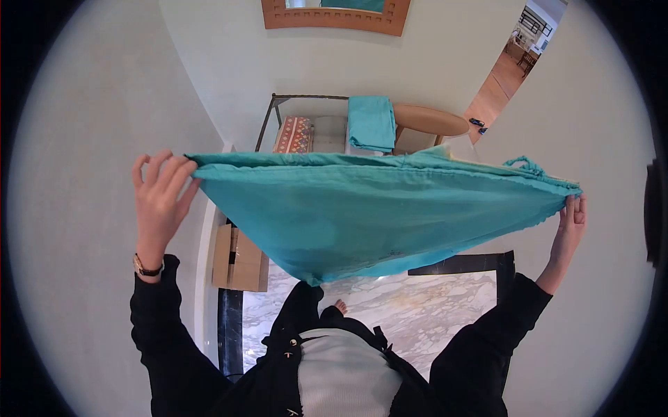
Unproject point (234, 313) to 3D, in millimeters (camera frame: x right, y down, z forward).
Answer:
(-724, 734, 1309)

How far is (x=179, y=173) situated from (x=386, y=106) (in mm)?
898

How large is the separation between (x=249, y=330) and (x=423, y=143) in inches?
67.94

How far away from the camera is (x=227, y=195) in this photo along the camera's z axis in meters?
0.283

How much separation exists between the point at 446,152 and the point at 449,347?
0.414 meters

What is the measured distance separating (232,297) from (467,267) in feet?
6.123

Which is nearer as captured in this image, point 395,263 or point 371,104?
point 371,104

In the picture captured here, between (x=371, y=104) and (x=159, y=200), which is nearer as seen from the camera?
(x=159, y=200)

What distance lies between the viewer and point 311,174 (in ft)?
0.702

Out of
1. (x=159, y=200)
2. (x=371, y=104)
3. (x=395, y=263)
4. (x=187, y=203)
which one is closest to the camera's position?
(x=159, y=200)

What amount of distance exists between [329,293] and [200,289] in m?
0.853

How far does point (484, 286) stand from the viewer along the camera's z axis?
58.15 inches

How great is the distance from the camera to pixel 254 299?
1.350 meters

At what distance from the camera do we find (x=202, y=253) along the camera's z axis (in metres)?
1.133

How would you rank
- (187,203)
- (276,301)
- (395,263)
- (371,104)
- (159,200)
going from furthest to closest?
1. (276,301)
2. (395,263)
3. (371,104)
4. (187,203)
5. (159,200)

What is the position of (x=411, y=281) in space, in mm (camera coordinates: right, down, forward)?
(569, 506, 1434)

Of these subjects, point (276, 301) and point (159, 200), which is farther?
point (276, 301)

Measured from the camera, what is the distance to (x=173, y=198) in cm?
19.1

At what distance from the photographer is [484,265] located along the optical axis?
1.521m

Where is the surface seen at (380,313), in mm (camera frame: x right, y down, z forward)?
(324, 705, 1357)

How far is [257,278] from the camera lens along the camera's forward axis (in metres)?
1.209

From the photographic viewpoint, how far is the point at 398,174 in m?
0.208

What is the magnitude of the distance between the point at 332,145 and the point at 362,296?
1040 mm
